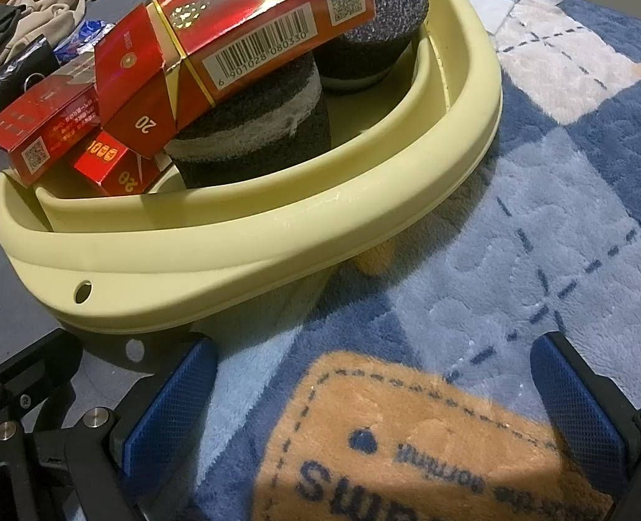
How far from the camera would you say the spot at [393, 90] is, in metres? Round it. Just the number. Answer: 0.16
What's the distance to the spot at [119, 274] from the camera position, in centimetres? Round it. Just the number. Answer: 11
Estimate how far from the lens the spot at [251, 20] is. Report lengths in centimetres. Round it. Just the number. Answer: 9
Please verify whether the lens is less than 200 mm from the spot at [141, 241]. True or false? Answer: true
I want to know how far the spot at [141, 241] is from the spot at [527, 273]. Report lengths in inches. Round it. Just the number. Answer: 5
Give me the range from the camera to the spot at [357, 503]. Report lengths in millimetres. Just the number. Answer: 97
